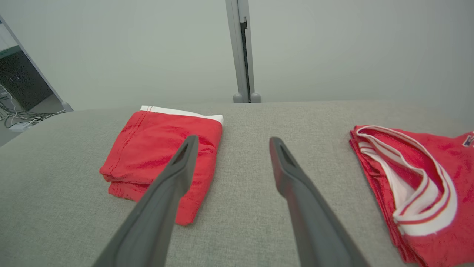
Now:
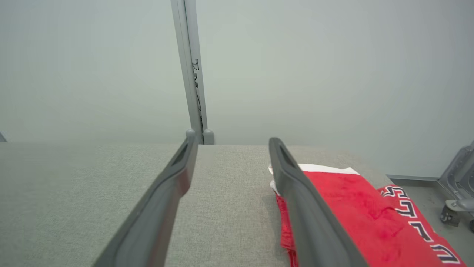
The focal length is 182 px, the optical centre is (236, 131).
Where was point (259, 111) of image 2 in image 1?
[310, 70]
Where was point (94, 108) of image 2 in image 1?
[149, 78]
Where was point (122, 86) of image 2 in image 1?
[173, 54]
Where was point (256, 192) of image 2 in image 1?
[326, 139]
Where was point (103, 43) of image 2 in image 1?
[153, 11]
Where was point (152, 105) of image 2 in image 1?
[201, 71]
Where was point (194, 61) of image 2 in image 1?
[243, 19]
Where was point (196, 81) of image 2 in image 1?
[244, 42]
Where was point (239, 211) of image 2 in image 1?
[312, 155]
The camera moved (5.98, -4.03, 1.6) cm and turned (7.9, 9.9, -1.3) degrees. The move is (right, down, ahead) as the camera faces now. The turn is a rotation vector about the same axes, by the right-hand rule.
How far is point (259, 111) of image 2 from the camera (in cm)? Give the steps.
In image 1: (310, 70)
Lens distortion: small
Without the rotation = (310, 70) rotated by (-7.9, -9.9, 1.3) degrees = (275, 100)
Parallax in x = 275 - 259 = 16 px
Pixels from centre = 275 - 236 = 39 px
Depth = (focal length * move right - pixels from centre * move ahead) / parallax = (182 * 5.98 - 39 * 1.6) / 16 = (1088.36 - 62.4) / 16 = 1025.96 / 16 = 64.1 cm
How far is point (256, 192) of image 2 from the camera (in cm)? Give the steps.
In image 1: (326, 139)
Lens distortion: small
Without the rotation = (326, 139) rotated by (-7.9, -9.9, 1.3) degrees = (290, 165)
Parallax in x = 290 - 256 = 34 px
Pixels from centre = 290 - 236 = 54 px
Depth = (focal length * move right - pixels from centre * move ahead) / parallax = (182 * 5.98 - 54 * 1.6) / 34 = (1088.36 - 86.4) / 34 = 1001.96 / 34 = 29.5 cm
